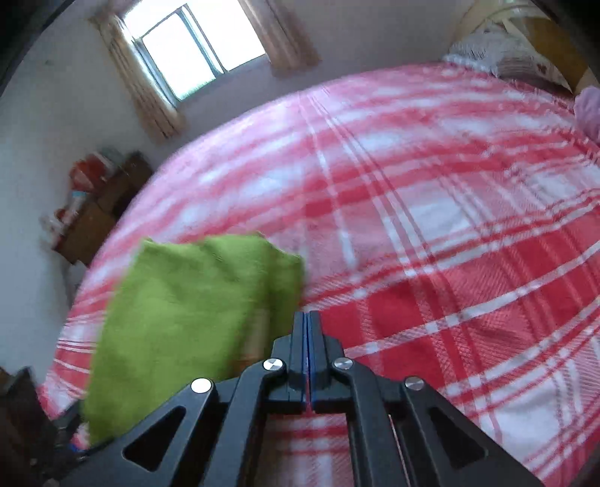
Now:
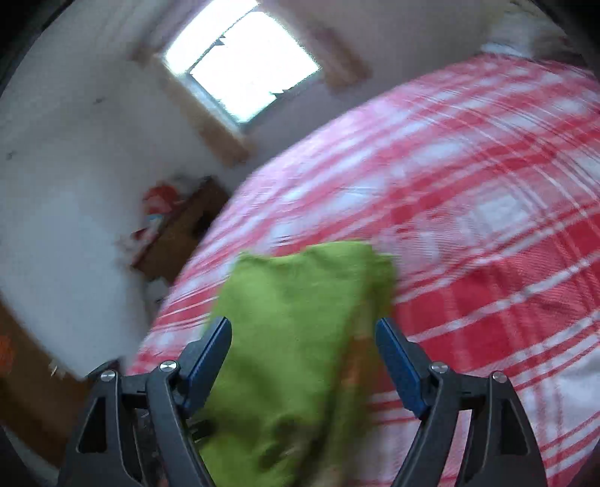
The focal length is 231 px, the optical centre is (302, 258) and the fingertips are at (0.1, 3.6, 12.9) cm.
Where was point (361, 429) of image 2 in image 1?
[267, 457]
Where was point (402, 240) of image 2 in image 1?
[314, 238]
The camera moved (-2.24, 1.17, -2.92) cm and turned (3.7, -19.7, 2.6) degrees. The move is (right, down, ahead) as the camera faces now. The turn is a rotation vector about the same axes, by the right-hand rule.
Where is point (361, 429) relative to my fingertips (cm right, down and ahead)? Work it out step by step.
Match in image 1: (267, 457)
Lens distortion: too large to triangulate
Estimated depth: about 12.0 cm
Right of the camera: about 4.0 cm
Down from the camera: about 11.6 cm
Offset = (right, down, depth) - fingertips = (4.0, 11.6, 12.0) - (0.1, 3.6, 12.9) = (3.9, 8.0, -0.9) cm
Between the fingers? no
